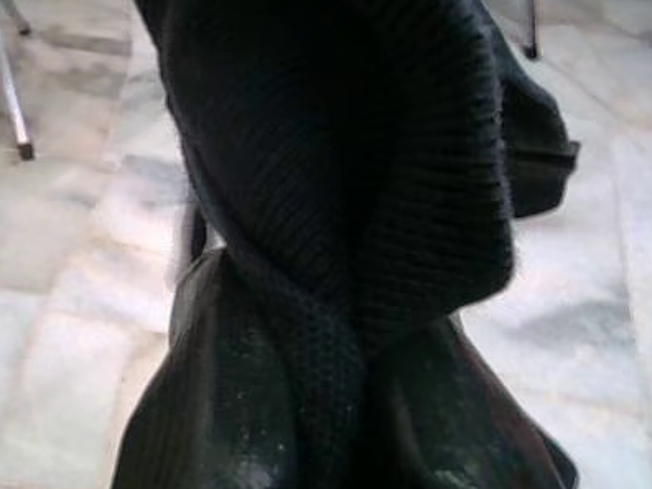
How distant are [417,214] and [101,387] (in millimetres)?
924

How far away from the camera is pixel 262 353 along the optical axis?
0.200ft

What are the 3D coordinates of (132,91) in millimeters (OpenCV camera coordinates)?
(-394, -313, 1326)

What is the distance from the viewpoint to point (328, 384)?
0.061 metres

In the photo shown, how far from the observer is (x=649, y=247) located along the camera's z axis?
3.771 ft

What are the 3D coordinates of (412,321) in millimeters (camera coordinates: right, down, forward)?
(8, 7, 62)

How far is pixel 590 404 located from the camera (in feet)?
3.127

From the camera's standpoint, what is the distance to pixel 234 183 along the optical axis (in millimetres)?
66

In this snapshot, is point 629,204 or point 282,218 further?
point 629,204

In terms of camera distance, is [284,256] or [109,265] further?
[109,265]

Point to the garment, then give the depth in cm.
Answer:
(336, 162), 6.6 cm

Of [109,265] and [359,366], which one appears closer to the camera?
[359,366]

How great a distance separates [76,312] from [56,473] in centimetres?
24.4

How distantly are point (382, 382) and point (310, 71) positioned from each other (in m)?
0.031

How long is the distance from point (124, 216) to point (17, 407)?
362mm

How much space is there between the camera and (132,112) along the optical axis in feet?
4.212

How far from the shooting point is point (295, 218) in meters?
0.064

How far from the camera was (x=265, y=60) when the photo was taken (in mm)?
66
